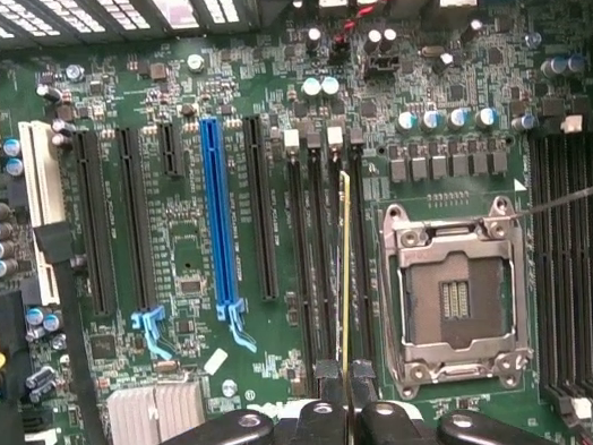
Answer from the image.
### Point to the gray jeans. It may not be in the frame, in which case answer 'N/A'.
N/A

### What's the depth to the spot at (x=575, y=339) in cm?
23.0 centimeters

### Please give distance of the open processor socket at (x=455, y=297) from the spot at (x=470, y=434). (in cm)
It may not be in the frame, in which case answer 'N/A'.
14.5 centimeters

